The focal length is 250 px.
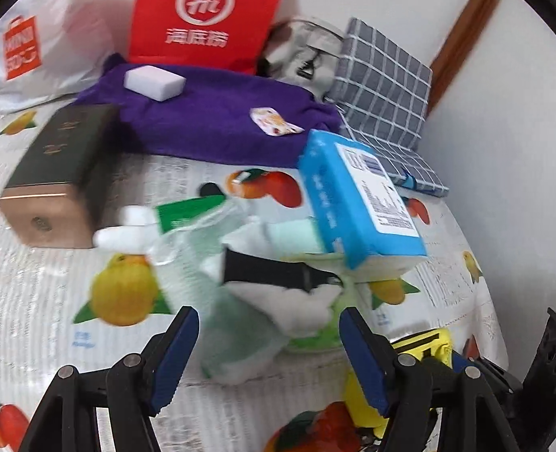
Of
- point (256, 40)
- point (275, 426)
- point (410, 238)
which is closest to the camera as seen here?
point (275, 426)

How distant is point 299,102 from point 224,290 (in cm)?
33.9

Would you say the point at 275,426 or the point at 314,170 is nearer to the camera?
the point at 275,426

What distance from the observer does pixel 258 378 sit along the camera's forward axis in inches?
5.74

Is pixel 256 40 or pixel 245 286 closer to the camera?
pixel 245 286

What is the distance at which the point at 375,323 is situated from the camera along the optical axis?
0.204 meters

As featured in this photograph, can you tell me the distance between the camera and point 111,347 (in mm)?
121

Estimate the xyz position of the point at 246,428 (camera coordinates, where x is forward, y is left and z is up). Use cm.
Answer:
(12.1, 2.0, -13.2)

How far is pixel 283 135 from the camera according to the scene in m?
0.331

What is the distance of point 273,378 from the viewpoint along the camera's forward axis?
5.85 inches

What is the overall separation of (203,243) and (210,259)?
0.041ft

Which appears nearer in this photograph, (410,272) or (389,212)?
(389,212)

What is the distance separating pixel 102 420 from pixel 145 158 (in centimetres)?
24.2

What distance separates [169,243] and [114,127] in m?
0.129

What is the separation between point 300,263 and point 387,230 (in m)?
0.083

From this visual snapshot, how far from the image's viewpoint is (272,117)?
0.344m

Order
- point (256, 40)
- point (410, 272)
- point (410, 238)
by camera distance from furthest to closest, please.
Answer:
point (256, 40)
point (410, 272)
point (410, 238)

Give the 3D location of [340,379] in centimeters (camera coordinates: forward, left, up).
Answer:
(16.3, -5.1, -11.9)

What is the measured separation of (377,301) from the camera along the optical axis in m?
0.221

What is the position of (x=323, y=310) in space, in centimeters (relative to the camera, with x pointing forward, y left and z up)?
(14.6, -2.9, -5.2)

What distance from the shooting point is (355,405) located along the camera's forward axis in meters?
0.139

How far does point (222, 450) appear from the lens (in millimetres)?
105

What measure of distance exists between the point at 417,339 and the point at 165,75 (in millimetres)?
439
